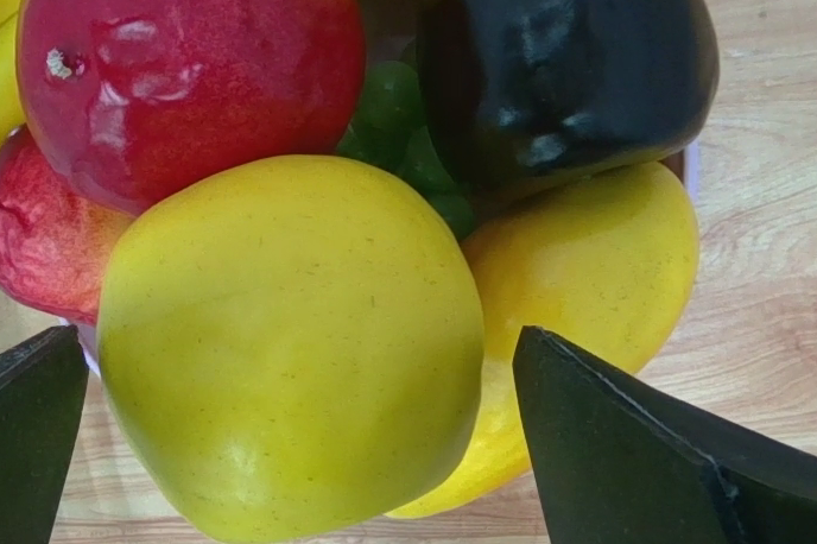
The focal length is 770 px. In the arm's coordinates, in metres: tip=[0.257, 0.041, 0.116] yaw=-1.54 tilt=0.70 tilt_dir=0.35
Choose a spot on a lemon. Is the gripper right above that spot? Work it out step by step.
Lemon: pixel (292, 367)
Going straight down, the gripper lands at: (297, 344)
Offset right in the picture ≈ 0.006 m
Offset up in the picture ≈ 0.005 m, after correcting for the viewing angle (in raw pixels, the point is below the landing spot)
Picture right, in the arm's axes = (cos(yaw), sin(yaw)) = (cos(-1.54), sin(-1.54)) = (0.031, -1.000)
Picture up, in the arm's axes = (-sin(yaw), cos(yaw)) = (1.000, 0.031)
Move = offset right * picture right + offset up * picture up = 0.006 * (0.031, -1.000) + 0.005 * (1.000, 0.031) = (0.005, -0.006) m
Target = tip + move = (0.257, 0.041) + (0.005, -0.006) = (0.262, 0.035) m
Length of the move = sqrt(0.005^2 + (-0.006)^2) = 0.008 m
Lined up (within 0.02 m)? 0.008 < 0.02, so yes
